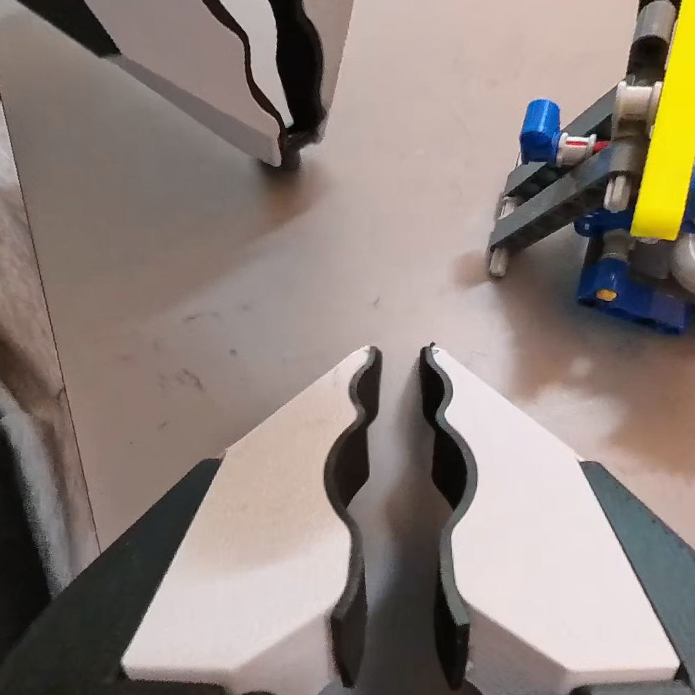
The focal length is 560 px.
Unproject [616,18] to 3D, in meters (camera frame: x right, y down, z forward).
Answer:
(0.093, -0.110, 0.194)

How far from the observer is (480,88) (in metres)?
0.188

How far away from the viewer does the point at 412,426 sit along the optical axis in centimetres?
14.8

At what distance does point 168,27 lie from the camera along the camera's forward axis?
0.374 feet

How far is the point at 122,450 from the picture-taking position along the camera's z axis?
0.501 feet

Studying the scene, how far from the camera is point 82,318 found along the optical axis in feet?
0.554

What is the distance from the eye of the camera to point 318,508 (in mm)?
83

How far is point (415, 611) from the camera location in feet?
0.430

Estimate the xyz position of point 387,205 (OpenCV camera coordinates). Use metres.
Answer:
(0.014, -0.041, 0.174)

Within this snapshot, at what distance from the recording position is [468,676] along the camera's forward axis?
0.071 m

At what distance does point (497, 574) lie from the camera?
7.0 centimetres
